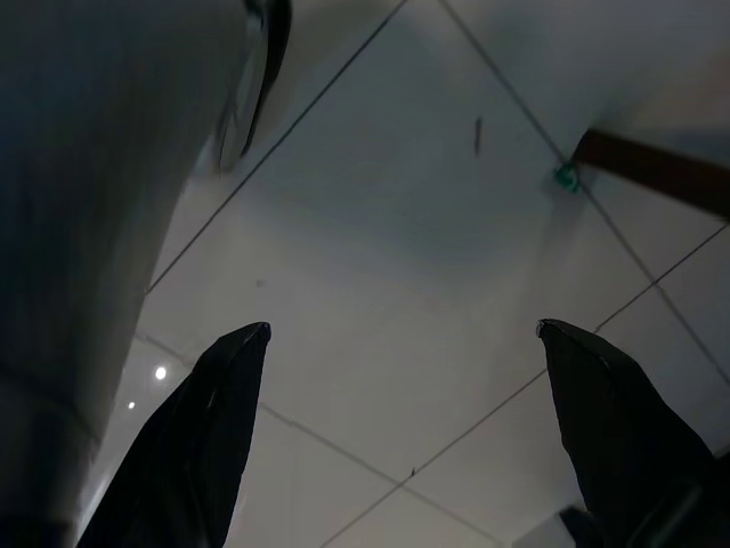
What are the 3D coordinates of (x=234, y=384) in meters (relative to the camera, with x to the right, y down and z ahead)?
(-0.025, 0.022, 0.089)

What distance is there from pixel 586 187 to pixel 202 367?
2.096 feet

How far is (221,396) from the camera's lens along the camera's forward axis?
0.266 ft

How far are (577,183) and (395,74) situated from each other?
27.7 cm

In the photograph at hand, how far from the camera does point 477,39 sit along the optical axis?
0.53 m

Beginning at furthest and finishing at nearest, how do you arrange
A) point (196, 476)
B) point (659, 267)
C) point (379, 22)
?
point (659, 267), point (379, 22), point (196, 476)

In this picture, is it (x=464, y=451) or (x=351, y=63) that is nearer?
(x=351, y=63)

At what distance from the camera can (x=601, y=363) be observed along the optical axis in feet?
0.29

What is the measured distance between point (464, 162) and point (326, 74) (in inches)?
8.01

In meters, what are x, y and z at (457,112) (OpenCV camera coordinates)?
(0.110, -0.189, 0.562)

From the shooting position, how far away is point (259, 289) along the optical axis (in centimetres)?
62.8

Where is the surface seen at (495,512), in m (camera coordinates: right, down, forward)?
(0.248, 0.471, 0.891)

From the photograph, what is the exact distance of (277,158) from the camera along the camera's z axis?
0.55 meters

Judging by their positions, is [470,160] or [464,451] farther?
[464,451]

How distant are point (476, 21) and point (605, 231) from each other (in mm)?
348

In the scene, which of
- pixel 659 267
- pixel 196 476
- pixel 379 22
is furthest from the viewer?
pixel 659 267

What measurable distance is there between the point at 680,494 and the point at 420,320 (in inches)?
24.86

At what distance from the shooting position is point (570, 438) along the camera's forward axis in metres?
0.10

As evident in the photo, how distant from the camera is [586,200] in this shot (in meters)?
0.64

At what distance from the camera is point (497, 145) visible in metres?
0.59

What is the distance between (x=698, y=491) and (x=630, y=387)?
0.73 inches

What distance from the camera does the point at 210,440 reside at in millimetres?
75
